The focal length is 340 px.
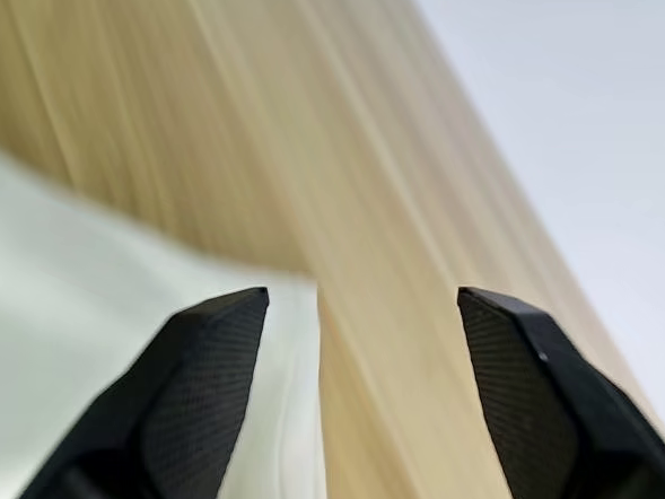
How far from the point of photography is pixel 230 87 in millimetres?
211

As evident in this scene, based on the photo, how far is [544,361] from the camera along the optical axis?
0.059 metres

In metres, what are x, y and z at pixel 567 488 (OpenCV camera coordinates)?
(0.039, 0.039, 0.054)

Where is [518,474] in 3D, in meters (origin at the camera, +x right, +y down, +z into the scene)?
(0.037, 0.044, 0.065)

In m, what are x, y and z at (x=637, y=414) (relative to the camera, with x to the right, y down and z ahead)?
(0.049, 0.026, 0.053)

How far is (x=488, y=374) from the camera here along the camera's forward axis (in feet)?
0.255

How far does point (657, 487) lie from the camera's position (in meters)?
0.044

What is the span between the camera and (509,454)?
0.068 metres

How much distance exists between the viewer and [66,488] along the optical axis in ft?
0.154

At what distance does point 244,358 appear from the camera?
3.27 inches

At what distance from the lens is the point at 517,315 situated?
69 millimetres

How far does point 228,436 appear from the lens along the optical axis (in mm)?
69
